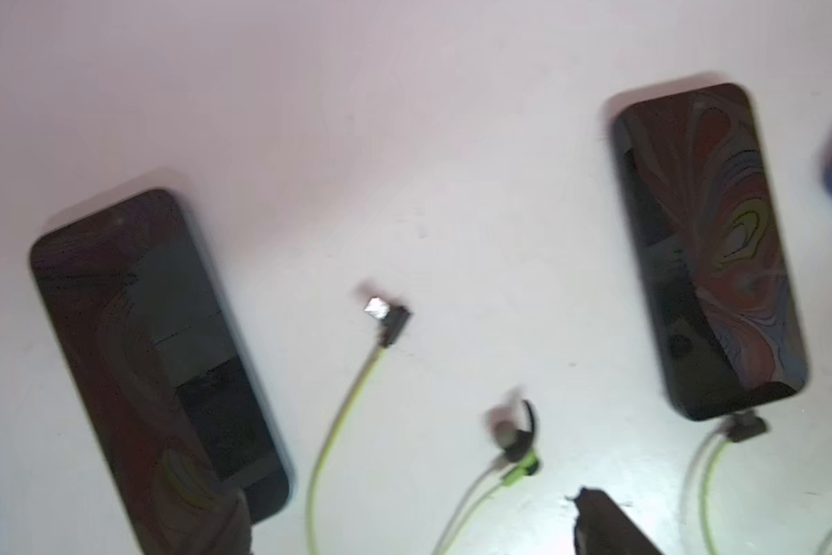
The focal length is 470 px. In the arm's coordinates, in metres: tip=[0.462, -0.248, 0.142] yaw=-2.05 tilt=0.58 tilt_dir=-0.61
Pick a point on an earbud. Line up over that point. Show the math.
Earbud: at (514, 439)
Spot straight below the gripper: (389, 403)
Gap right in the image ≈ 0.057 m
Gap up in the image ≈ -0.015 m
Image right, in the arm's axes = (cos(yaw), sin(yaw)) = (cos(-2.05), sin(-2.05)) = (-0.461, -0.887)
Image up, in the arm's axes = (-sin(yaw), cos(yaw)) = (0.887, -0.461)
Move = gap right × image right + gap up × image up = 0.057 × (-0.461, -0.887) + (-0.015) × (0.887, -0.461) = (-0.040, -0.044) m
Goal = tip + move = (0.462, -0.248) + (-0.040, -0.044) = (0.422, -0.292) m
Distance to move = √((-0.040)² + (-0.044)²) = 0.059 m
Lined up before the move (within 0.02 m)? 0.059 ≥ 0.02, so no
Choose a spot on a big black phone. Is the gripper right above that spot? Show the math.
Big black phone: at (685, 137)
Spot straight below the gripper: (389, 403)
Gap right in the image ≈ 0.144 m
Gap up in the image ≈ 0.119 m
Image right, in the arm's axes = (cos(yaw), sin(yaw)) = (cos(-2.05), sin(-2.05)) = (-0.461, -0.887)
Image up, in the arm's axes = (-sin(yaw), cos(yaw)) = (0.887, -0.461)
Move = gap right × image right + gap up × image up = 0.144 × (-0.461, -0.887) + 0.119 × (0.887, -0.461) = (0.039, -0.183) m
Goal = tip + move = (0.462, -0.248) + (0.039, -0.183) = (0.501, -0.431) m
Distance to move = √(0.039² + (-0.183)²) = 0.187 m
Lined up (within 0.02 m)? 0.187 ≥ 0.02, so no
